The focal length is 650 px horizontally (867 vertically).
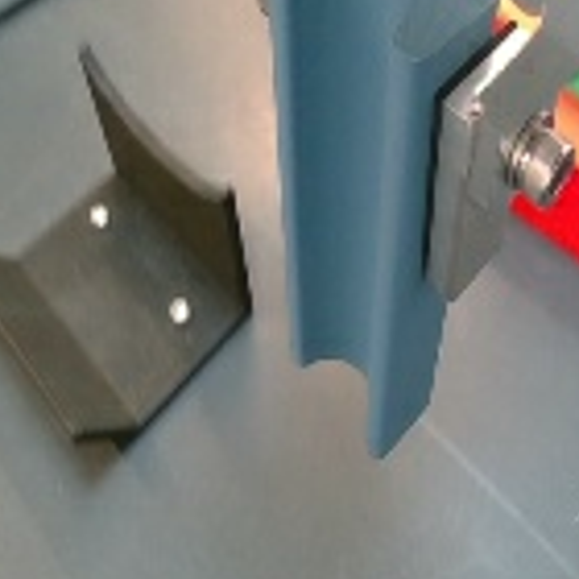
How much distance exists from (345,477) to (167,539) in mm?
87

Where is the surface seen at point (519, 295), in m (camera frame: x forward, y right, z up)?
(0.351, 0.129, -0.003)

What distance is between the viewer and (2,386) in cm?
35.6

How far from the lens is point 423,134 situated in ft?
0.372

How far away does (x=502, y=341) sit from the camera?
1.113ft

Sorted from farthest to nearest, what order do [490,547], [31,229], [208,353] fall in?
1. [31,229]
2. [208,353]
3. [490,547]

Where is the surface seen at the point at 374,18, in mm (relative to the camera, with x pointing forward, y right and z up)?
(121, 16, 38)

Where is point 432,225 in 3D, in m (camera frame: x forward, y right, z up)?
(0.127, 0.029, 0.010)

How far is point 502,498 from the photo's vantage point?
300 mm

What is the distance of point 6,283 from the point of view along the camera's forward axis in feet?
1.179

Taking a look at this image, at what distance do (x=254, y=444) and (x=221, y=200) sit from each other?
93mm

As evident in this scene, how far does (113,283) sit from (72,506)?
96mm

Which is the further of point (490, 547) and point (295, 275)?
point (490, 547)

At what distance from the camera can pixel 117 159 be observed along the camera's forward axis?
0.397m

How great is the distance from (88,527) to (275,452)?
91mm

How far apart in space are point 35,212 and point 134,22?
14.4cm

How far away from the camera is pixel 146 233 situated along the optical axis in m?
0.385

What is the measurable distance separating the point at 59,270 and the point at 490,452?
0.248 meters

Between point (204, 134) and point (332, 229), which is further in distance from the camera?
point (204, 134)

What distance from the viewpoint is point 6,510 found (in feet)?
1.059

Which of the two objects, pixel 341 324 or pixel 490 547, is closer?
pixel 341 324

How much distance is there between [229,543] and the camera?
30.4 centimetres

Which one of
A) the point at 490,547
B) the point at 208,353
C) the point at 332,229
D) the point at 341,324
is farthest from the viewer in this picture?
the point at 208,353
